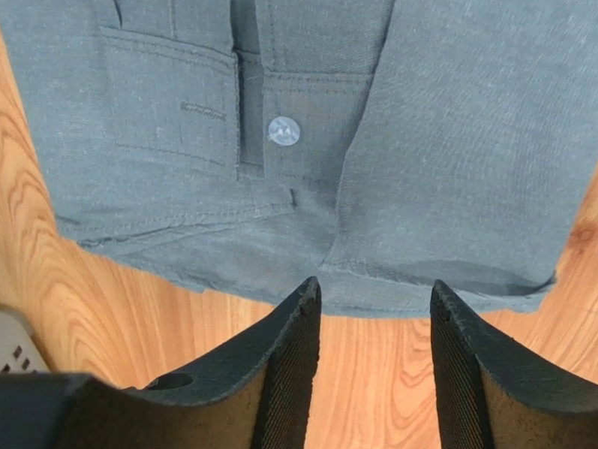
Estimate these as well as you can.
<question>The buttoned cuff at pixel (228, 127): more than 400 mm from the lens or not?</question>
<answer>No.</answer>
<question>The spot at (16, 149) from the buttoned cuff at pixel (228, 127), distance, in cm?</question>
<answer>Best guess: 11.7 cm.</answer>
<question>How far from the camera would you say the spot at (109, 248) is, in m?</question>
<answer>Estimated at 0.261 m.</answer>
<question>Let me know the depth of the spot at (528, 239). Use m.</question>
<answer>About 0.196 m from the camera.</answer>
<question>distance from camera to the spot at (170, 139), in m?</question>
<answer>About 0.217 m from the camera.</answer>
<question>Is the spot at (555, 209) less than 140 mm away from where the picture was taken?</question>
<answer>No.</answer>
